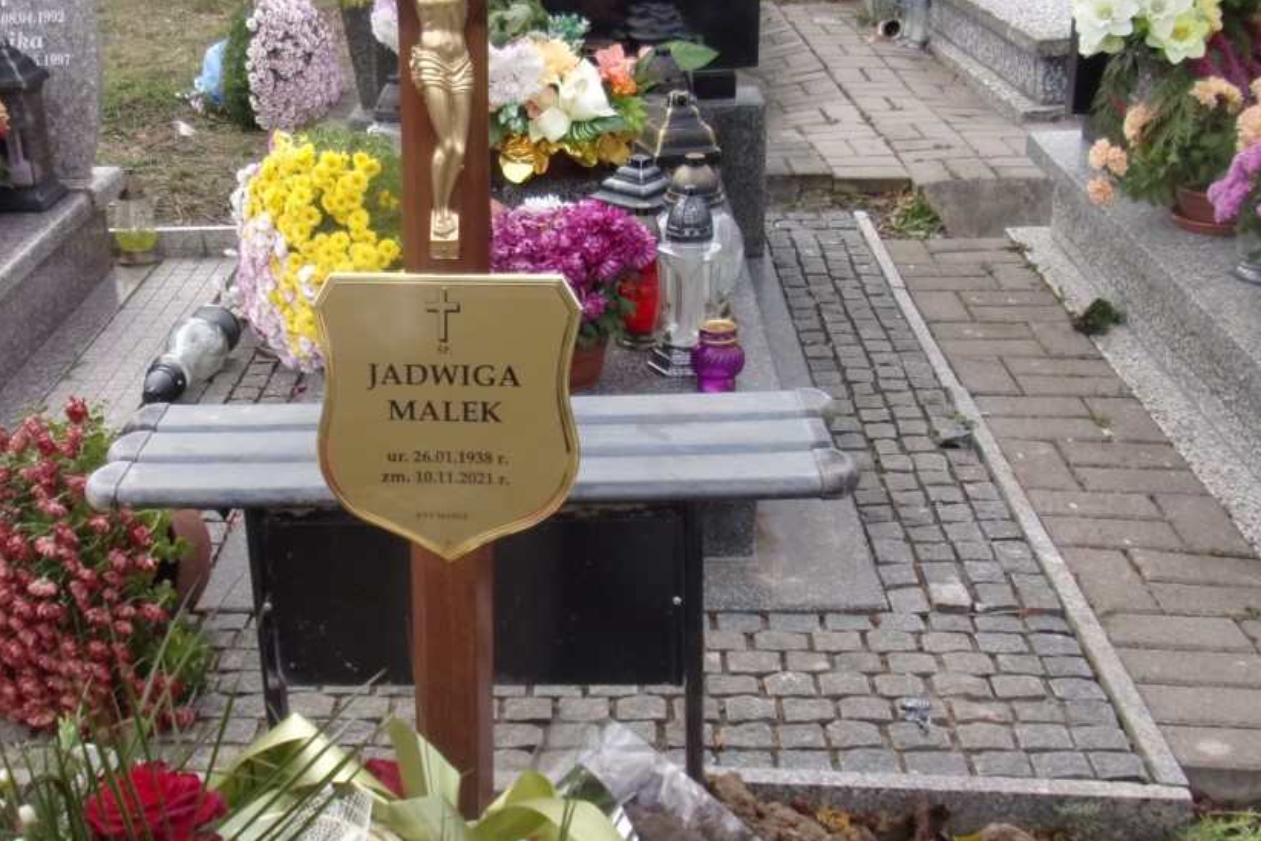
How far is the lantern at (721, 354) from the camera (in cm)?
265.0
